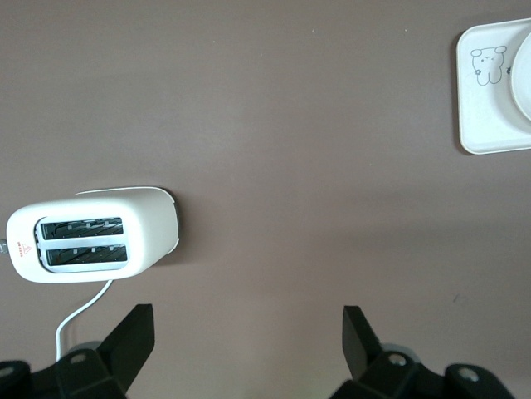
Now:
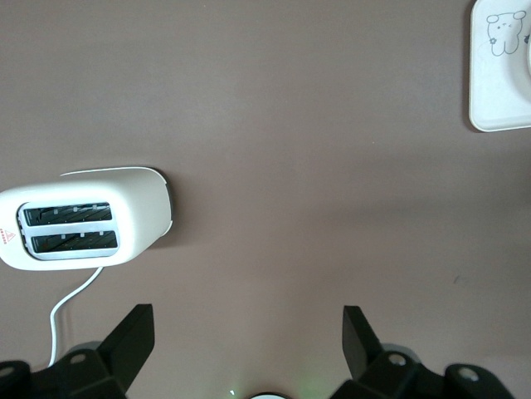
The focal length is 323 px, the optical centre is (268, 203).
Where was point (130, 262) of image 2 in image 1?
[139, 275]
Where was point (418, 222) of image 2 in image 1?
[416, 240]
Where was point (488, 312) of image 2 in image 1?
[489, 332]
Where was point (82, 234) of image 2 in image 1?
[93, 249]
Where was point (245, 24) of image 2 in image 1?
[250, 57]
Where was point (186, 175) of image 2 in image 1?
[193, 195]
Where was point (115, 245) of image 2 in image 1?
[125, 259]
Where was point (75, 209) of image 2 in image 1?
[87, 225]
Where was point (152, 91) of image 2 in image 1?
[163, 116]
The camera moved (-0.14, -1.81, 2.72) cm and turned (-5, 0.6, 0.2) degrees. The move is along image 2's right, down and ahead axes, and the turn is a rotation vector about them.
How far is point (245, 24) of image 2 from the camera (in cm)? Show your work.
Same point in image 1: (250, 57)
Lens distortion: small
Corrected for the turn = (250, 57) rotated by (5, -0.6, -0.2) degrees = (245, 22)
Shift in y = 22 - 24 = -2 px, too small to triangulate
Estimated depth ≈ 53.2 cm
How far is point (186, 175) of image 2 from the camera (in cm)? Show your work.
Same point in image 1: (193, 195)
Lens distortion: small
Corrected for the turn = (193, 195) rotated by (5, -0.6, -0.2) degrees = (189, 167)
Shift in y = 167 - 175 = -8 px, too small to triangulate
Estimated depth ≈ 59.0 cm
